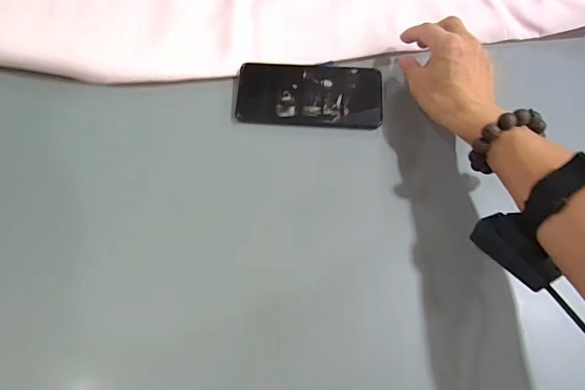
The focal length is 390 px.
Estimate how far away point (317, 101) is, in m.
0.448
